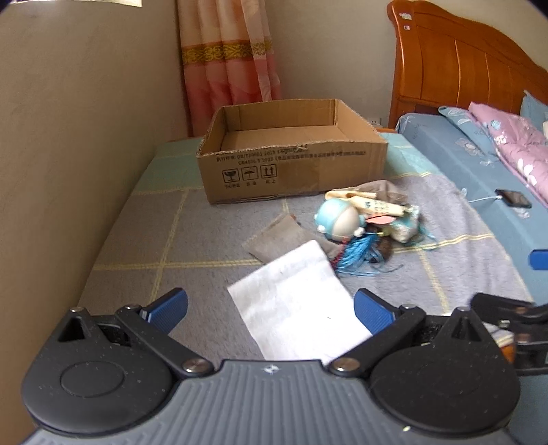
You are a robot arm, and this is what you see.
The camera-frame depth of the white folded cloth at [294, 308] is 21.8 cm.
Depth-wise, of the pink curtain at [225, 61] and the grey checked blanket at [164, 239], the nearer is the grey checked blanket.
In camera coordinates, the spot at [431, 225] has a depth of 29.5 cm.
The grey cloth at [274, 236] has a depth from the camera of 27.3 cm.
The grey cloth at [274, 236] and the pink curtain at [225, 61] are 70.3 cm apart.
